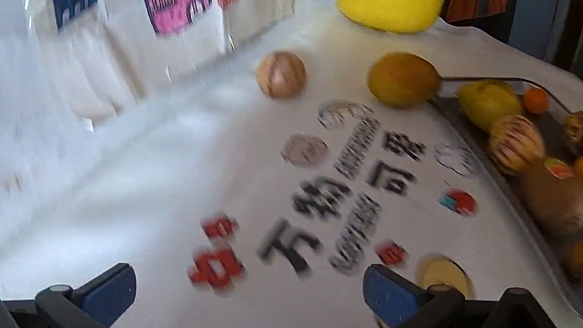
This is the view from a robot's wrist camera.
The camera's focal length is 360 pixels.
If this photo were mirrored horizontally, would the orange @ (536, 99) appear to the right or left of the small brown fruit @ (282, 77)?
left
Suppose the small brown fruit @ (282, 77) and the orange @ (536, 99) swapped positions. From the camera's view, which side of the orange @ (536, 99) would the small brown fruit @ (282, 77) sit on, right or left?
right
